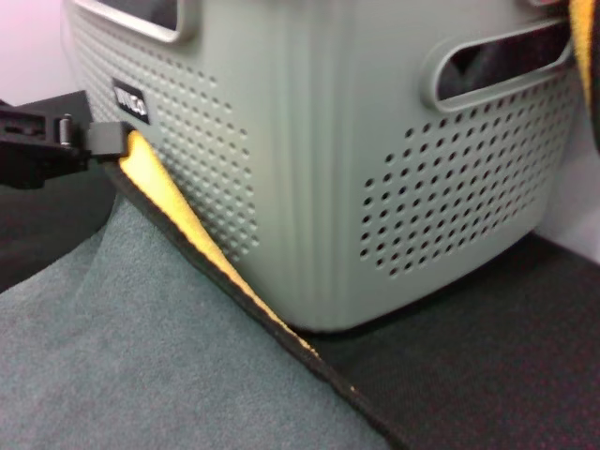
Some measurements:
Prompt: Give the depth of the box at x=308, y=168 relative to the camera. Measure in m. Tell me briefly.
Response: Somewhere near 0.251m.

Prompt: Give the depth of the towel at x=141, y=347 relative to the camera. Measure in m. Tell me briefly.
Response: Somewhere near 0.309m.

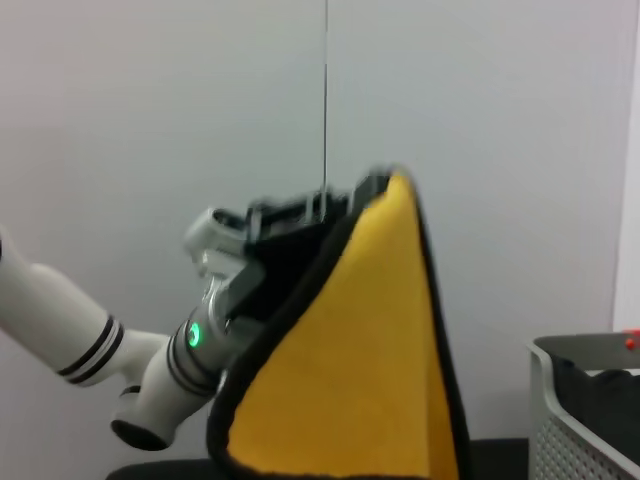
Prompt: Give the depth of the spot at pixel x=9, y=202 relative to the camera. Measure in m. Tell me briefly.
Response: Somewhere near 0.684m.

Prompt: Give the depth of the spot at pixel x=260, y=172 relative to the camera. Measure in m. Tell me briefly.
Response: Somewhere near 0.724m.

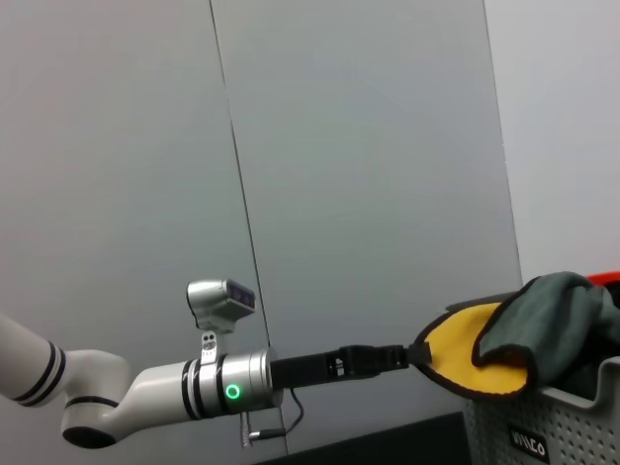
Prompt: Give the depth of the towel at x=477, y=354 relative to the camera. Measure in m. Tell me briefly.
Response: Somewhere near 0.495m.

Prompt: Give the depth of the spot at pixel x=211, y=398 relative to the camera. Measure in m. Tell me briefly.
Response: Somewhere near 0.499m.

